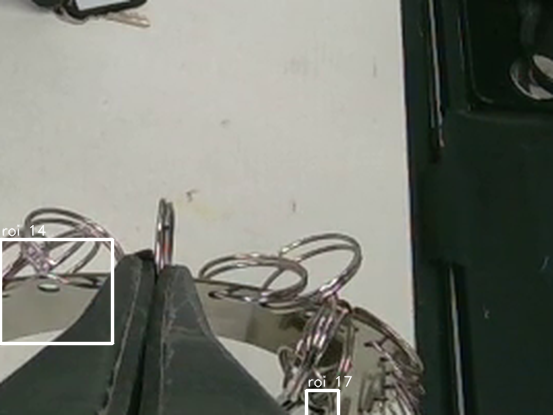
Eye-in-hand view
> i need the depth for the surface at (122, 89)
Estimated at 41.6 centimetres.
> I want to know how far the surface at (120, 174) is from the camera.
That's 39.1 centimetres.
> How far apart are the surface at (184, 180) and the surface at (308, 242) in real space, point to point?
Roughly 6.7 centimetres in a straight line.
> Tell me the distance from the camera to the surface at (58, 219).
I'd estimate 36.7 centimetres.
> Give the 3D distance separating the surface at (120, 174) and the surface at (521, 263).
Close to 19.5 centimetres.
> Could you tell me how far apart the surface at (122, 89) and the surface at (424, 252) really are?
Straight line: 17.1 centimetres.
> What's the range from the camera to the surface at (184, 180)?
39.4 centimetres, roughly.
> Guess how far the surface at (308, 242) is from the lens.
Roughly 38.7 centimetres.
